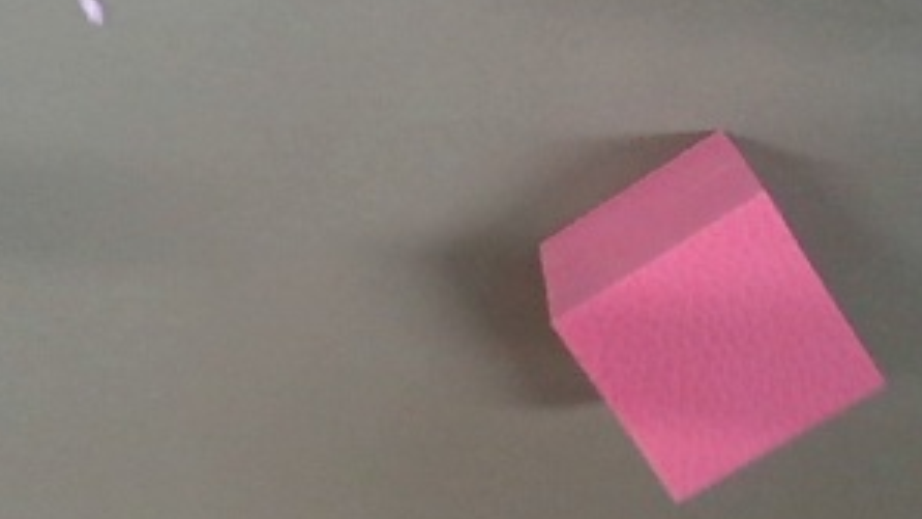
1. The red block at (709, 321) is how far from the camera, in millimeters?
283
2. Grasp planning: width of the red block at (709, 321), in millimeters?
59
